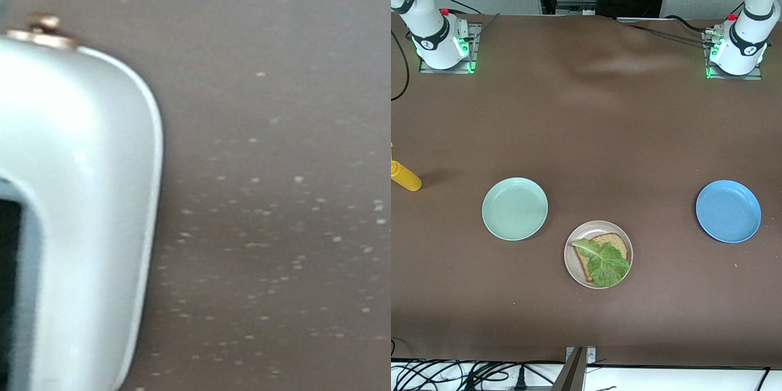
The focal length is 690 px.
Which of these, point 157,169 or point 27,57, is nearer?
point 27,57

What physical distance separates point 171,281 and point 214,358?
2.38 inches

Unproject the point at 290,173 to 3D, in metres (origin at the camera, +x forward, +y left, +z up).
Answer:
(0.435, -0.060, 0.013)

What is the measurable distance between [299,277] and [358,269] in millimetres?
38

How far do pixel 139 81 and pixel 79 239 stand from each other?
158 millimetres

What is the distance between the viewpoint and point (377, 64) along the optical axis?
42.1cm

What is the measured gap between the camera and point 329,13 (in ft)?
1.375

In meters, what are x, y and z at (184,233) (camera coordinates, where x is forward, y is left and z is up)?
(0.447, 0.007, -0.025)

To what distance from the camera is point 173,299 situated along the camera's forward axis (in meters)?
0.454

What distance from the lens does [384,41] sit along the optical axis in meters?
0.419

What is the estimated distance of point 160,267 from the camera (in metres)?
0.452

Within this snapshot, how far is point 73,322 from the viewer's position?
29.1 centimetres

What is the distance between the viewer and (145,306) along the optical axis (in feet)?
1.496

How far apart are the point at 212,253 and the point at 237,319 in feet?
0.157

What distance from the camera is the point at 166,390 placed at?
464 millimetres

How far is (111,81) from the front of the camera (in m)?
0.352

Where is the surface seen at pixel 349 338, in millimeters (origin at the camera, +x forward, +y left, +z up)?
(448, -103, -95)

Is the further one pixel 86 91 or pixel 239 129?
pixel 239 129

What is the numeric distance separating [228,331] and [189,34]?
0.189 meters

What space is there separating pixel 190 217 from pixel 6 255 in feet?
0.517

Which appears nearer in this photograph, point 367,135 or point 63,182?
point 63,182
